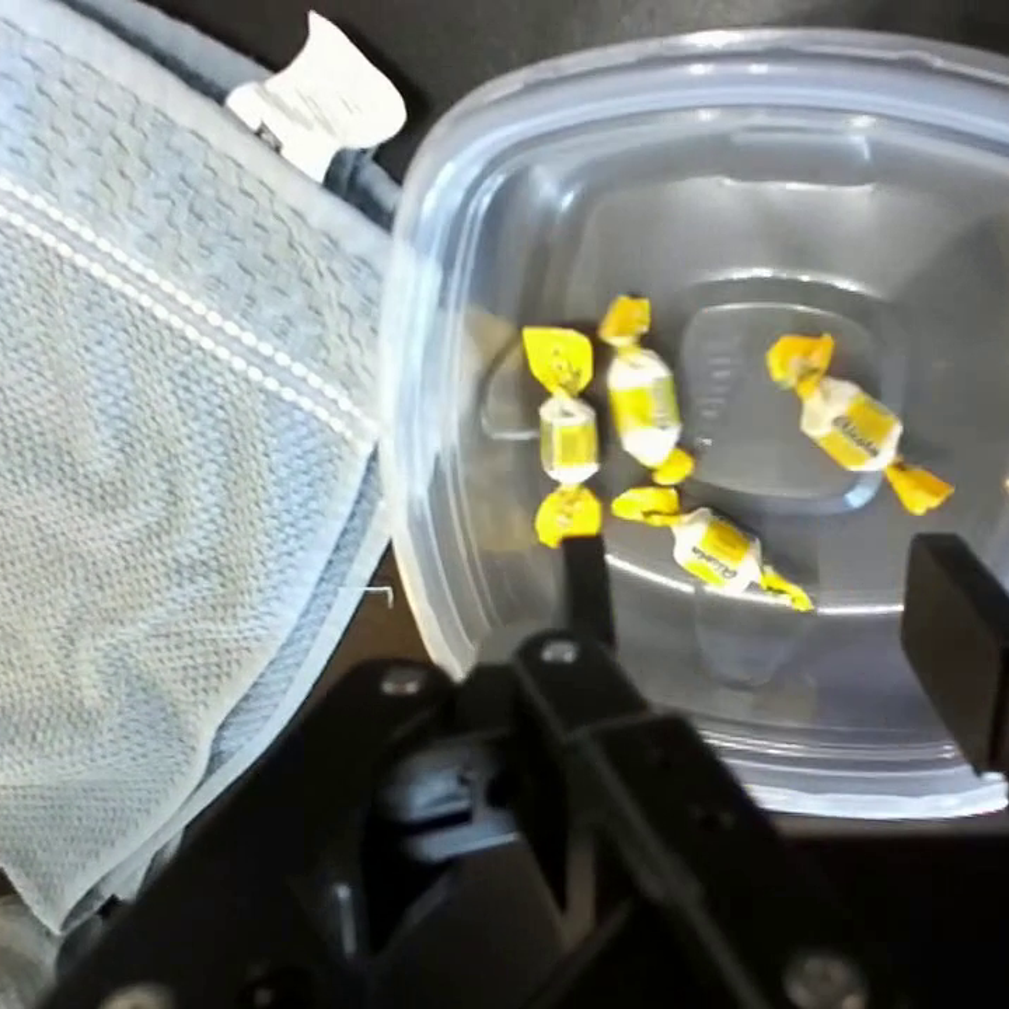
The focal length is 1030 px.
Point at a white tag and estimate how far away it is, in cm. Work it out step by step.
Pixel: (327, 107)
Edge pixels: (279, 147), (367, 58)
Apparent span = sqrt((367 - 279)^2 + (147 - 58)^2) = 125 px
Actual span ≈ 3.1 cm
Distance from the camera = focal length * actual span / apparent span = 1030 * 3.1 / 125 = 25.5 cm
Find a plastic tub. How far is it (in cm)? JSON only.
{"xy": [882, 191], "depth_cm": 23.6}
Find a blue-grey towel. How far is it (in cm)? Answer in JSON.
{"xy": [59, 537], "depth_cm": 34.5}
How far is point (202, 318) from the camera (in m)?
0.292
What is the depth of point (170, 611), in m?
0.343
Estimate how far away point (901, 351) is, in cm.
25.2
